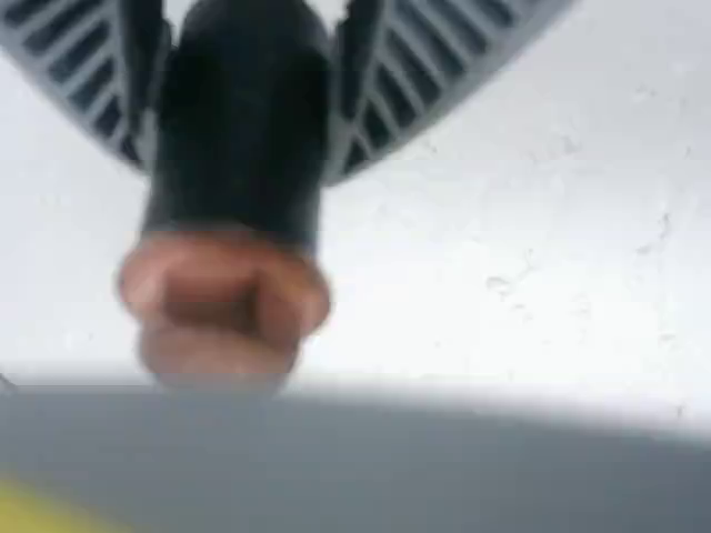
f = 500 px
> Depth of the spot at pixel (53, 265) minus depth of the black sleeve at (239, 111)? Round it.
I'd say 9 inches.
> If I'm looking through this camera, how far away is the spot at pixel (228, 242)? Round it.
Looks like 2 inches.
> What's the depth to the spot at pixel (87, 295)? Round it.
It's 11 inches away.
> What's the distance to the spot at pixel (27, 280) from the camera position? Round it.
Somewhere near 11 inches.
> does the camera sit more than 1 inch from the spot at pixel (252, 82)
yes
